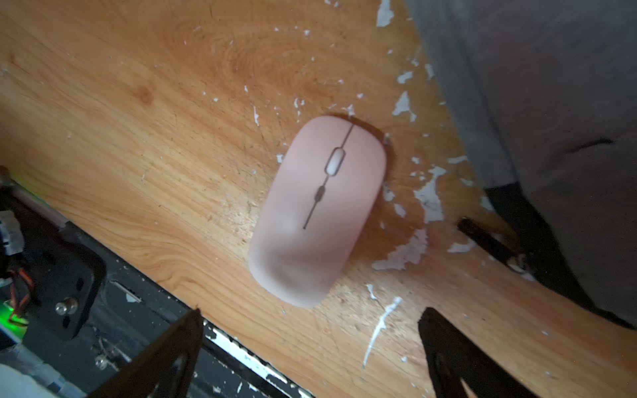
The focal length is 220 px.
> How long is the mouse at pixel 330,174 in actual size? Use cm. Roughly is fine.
10 cm
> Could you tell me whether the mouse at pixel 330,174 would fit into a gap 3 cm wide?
no
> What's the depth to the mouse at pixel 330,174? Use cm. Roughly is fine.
12 cm
